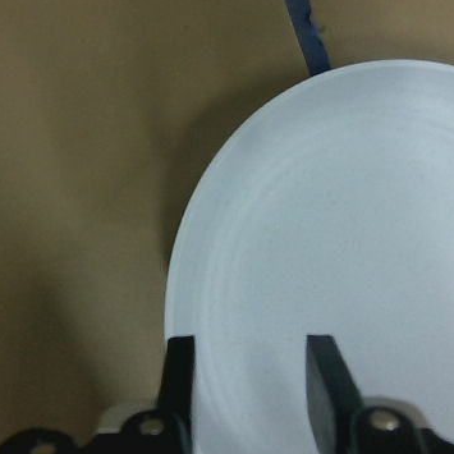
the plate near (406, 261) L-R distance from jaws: right by 8 cm
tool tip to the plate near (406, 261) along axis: 11 cm
